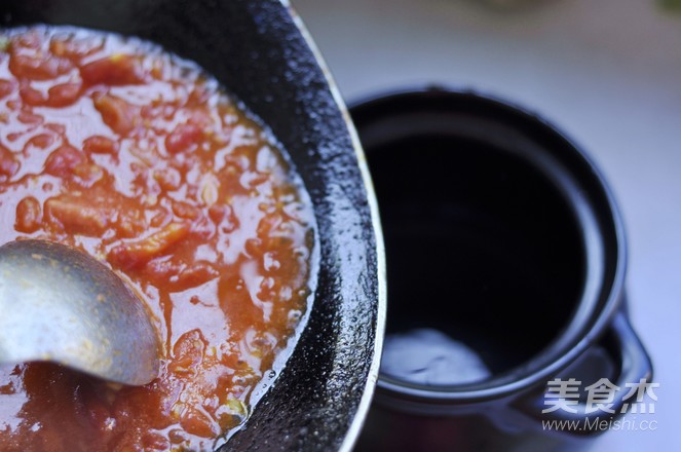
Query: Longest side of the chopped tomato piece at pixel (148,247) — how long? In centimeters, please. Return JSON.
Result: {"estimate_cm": 4.4}
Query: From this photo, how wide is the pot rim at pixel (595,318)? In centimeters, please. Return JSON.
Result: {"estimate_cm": 16.8}
